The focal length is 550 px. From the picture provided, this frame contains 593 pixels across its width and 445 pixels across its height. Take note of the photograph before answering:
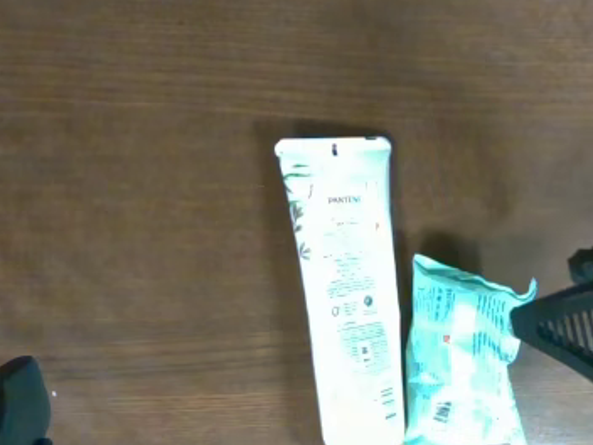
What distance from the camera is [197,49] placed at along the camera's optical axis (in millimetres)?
349

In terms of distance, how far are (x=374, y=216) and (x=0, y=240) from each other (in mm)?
229

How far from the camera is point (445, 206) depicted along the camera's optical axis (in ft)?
1.198

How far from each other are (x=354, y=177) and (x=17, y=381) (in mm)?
265

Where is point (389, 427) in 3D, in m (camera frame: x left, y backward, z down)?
(-0.055, -0.323, 0.119)

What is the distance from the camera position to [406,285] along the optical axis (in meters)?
0.364

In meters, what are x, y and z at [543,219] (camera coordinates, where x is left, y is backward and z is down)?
(-0.172, -0.371, -0.002)

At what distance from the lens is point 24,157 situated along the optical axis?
0.342 metres

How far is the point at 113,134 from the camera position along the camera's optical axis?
346 mm

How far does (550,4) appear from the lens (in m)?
0.367

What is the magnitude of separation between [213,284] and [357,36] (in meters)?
0.188

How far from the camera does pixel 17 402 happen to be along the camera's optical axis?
0.091 meters

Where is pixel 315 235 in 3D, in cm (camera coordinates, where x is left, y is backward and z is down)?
(-1.2, -32.6, 0.7)

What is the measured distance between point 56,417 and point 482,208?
30.3cm

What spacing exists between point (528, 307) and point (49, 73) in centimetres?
30.9

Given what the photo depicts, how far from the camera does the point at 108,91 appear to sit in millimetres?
345

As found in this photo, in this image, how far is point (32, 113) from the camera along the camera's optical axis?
34.2 cm

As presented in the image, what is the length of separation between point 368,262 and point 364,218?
2.7cm
